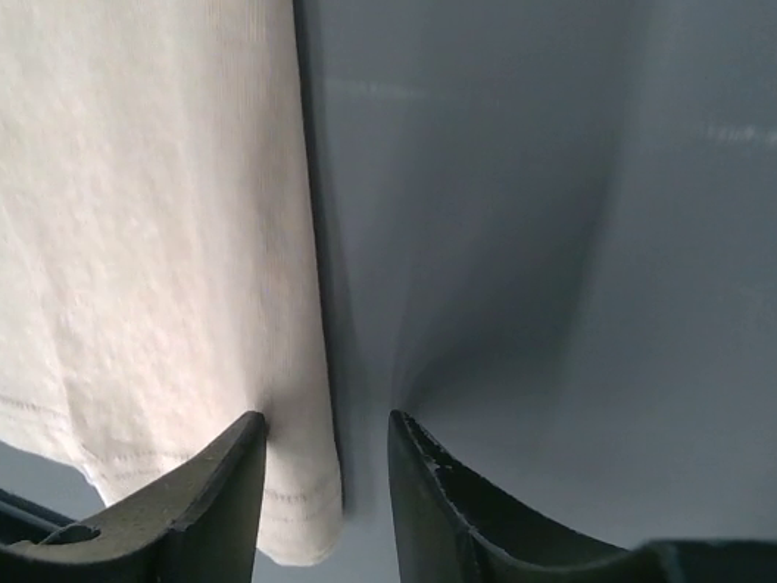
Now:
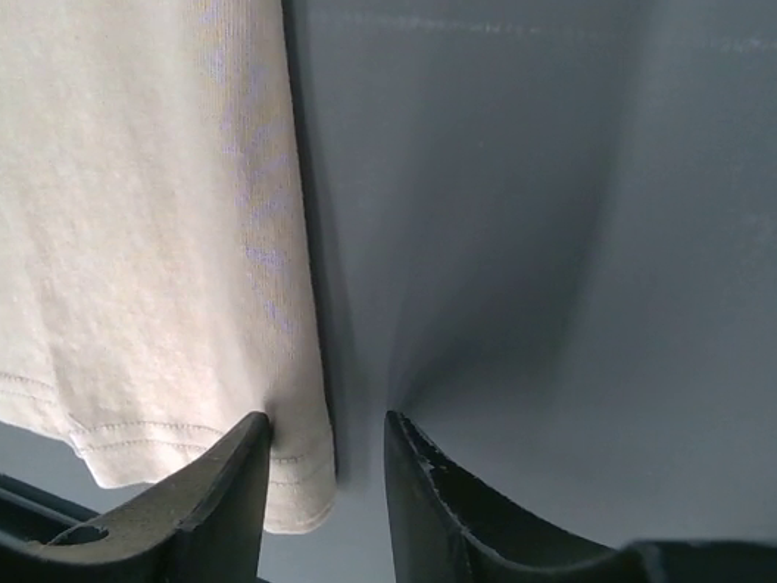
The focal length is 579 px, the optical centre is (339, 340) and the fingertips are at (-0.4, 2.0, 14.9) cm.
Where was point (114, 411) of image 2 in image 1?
[126, 442]
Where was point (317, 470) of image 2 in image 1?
[325, 506]
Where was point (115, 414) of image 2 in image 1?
[127, 445]
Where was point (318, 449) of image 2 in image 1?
[326, 488]
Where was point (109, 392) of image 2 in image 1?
[122, 424]
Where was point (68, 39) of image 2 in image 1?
[89, 94]
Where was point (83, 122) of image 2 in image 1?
[101, 172]
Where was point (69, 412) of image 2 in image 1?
[82, 443]
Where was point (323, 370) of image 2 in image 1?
[329, 388]
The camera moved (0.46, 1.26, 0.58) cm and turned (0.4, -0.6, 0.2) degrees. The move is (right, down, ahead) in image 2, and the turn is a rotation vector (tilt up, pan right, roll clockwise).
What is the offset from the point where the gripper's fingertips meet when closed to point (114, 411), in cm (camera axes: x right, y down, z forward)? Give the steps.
In image 1: (126, 442)
Lens distortion: small
Corrected for the turn = (126, 442) rotated by (-0.4, 0.6, -0.2) degrees = (133, 447)
Parallax in y = 447 − 411 = 36 px
Pixels from centre = 447 − 340 = 107 px
Depth = (focal length × move down − pixels from centre × move ahead) ÷ parallax = (579 × 1.26 − 107 × 0.58) ÷ 36 = (729.54 − 62.06) ÷ 36 = 667.48 ÷ 36 = 18.5 cm
Right of the camera = (x − centre x) × depth ÷ focal length = (114 − 339) × 18.5 ÷ 579 = -7.2 cm
Down from the camera = (y − centre y) × depth ÷ focal length = (411 − 340) × 18.5 ÷ 579 = 2.3 cm
Offset = (right, down, depth) − fingertips = (-7.2, 2.3, 18.5) − (-0.4, 2.0, 14.9) = (-6.8, 0.3, 3.6) cm
Between the fingers? no
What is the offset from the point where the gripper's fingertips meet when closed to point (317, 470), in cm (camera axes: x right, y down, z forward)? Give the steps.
In image 1: (325, 506)
Lens distortion: small
Corrected for the turn = (325, 506) rotated by (-0.4, 0.6, -0.2) degrees = (332, 510)
Parallax in y = 510 − 470 = 40 px
Pixels from centre = 510 − 340 = 170 px
Depth = (focal length × move down − pixels from centre × move ahead) ÷ parallax = (579 × 1.26 − 170 × 0.58) ÷ 40 = (729.54 − 98.6) ÷ 40 = 630.94 ÷ 40 = 15.8 cm
Right of the camera = (x − centre x) × depth ÷ focal length = (317 − 339) × 15.8 ÷ 579 = -0.6 cm
Down from the camera = (y − centre y) × depth ÷ focal length = (470 − 340) × 15.8 ÷ 579 = 3.5 cm
Offset = (right, down, depth) − fingertips = (-0.6, 3.5, 15.8) − (-0.4, 2.0, 14.9) = (-0.2, 1.5, 0.9) cm
Between the fingers? maybe
